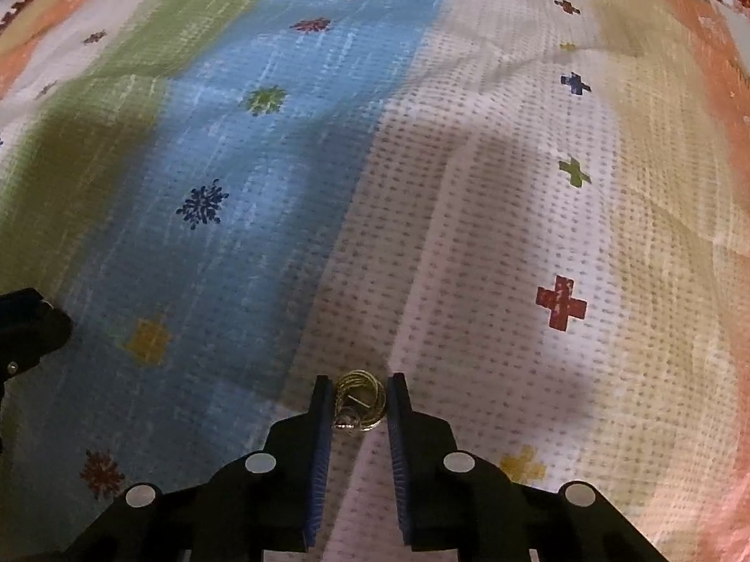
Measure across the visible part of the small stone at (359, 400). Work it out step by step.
Physical span ≈ 2.0 cm
Endpoints: (359, 432), (360, 370)
Span in the image = sqrt((360 - 359)^2 + (432 - 370)^2) = 62 px
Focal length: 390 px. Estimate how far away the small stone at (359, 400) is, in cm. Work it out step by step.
Distance = focal length * physical span / span in the image = 390 * 2.0 / 62 = 12.6 cm
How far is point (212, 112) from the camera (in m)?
0.159
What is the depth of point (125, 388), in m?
0.126
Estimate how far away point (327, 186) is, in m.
0.144
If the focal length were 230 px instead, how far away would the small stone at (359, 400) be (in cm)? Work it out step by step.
Distance = focal length * physical span / span in the image = 230 * 2.0 / 62 = 7.4 cm
